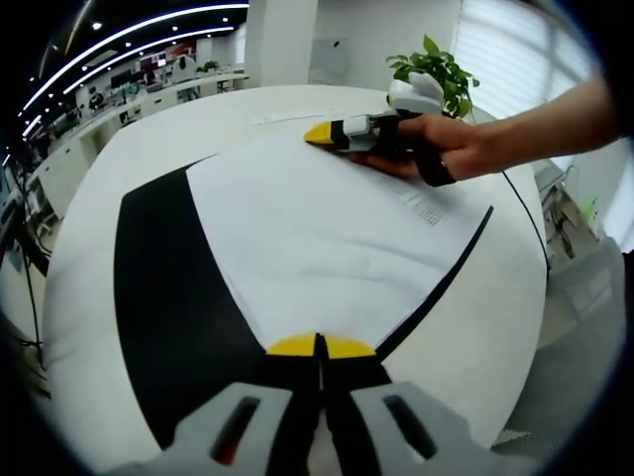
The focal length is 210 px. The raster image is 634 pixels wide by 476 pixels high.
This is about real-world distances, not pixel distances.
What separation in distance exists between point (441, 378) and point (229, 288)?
168mm

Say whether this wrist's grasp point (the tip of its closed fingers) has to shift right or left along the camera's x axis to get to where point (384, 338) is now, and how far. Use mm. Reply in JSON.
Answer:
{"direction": "right", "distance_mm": 40}

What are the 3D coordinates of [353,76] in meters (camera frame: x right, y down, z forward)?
(0.491, -2.331, 2.337)

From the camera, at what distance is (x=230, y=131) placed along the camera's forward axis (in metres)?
0.343

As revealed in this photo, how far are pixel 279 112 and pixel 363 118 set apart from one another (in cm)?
32.3

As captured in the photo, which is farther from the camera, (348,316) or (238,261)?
(238,261)

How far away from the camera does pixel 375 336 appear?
121mm

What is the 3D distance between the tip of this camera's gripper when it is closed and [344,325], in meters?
0.016

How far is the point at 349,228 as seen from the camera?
7.20 inches

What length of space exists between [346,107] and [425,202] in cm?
48.7

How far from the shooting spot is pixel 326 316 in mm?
129

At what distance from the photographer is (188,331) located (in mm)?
112

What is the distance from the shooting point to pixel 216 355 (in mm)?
106

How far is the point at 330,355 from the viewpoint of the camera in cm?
8.2

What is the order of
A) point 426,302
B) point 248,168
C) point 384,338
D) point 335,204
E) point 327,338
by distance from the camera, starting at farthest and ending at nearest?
point 248,168 > point 335,204 > point 426,302 > point 384,338 > point 327,338

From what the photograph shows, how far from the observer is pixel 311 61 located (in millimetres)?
2645

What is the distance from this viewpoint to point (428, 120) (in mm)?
178

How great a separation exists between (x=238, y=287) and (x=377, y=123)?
0.222 m

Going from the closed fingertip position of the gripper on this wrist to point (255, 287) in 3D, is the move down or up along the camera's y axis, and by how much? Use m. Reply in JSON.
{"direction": "up", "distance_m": 0.024}

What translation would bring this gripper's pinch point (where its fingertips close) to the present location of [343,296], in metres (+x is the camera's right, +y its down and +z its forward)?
(0.013, -0.018, 0.025)

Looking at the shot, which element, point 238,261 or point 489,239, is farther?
point 489,239

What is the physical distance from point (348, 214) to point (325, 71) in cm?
357.6

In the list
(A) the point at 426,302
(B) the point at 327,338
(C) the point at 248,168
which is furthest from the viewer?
(C) the point at 248,168

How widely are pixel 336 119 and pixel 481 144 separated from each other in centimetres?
36.2

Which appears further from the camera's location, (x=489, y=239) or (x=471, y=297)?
(x=489, y=239)

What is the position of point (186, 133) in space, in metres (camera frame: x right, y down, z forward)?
(-0.287, -0.226, 0.344)

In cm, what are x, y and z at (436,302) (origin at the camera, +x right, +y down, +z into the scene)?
(9.6, 5.3, 14.7)
